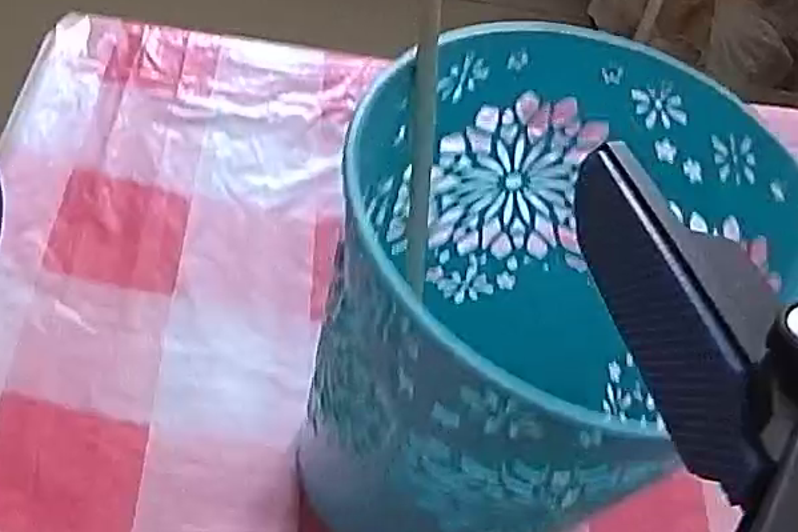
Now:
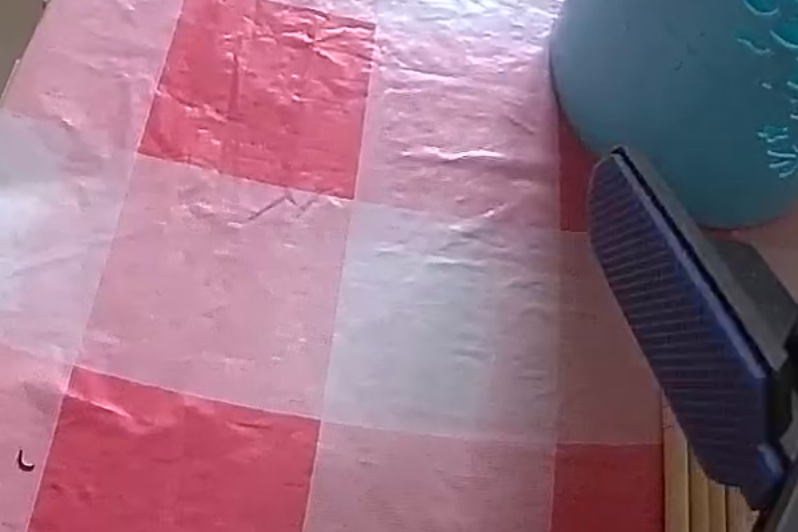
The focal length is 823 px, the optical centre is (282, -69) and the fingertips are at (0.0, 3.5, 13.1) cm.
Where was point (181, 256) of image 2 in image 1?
out of view
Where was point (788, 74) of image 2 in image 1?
[436, 520]
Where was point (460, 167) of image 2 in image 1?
out of view
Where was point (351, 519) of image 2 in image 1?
out of view
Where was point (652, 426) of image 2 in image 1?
out of view
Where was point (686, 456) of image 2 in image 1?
out of view
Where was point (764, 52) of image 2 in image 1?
[414, 508]
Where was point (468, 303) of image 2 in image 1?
out of view
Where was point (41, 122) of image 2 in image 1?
out of view
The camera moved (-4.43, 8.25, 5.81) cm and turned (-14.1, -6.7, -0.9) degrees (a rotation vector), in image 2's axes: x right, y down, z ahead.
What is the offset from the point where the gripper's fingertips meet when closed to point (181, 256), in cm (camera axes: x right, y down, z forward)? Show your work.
Same point in image 1: out of view, so can't triangulate
Estimated depth ~ 18.0 cm
Right of the camera ~ -2.3 cm
Down from the camera ~ 7.6 cm
Offset = (right, down, depth) - fingertips = (-2.3, 7.6, 18.0) - (0.0, 3.5, 13.1) = (-2.3, 4.1, 4.9) cm
Between the fingers? no
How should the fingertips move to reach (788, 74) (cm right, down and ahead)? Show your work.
Same point in image 1: (436, 520)
Lens distortion: too large to triangulate
Estimated depth ~ 14.6 cm
Right of the camera ~ 10.5 cm
Down from the camera ~ 3.0 cm
Offset = (right, down, depth) - fingertips = (10.5, 3.0, 14.6) - (0.0, 3.5, 13.1) = (10.5, -0.5, 1.5) cm
Between the fingers? no
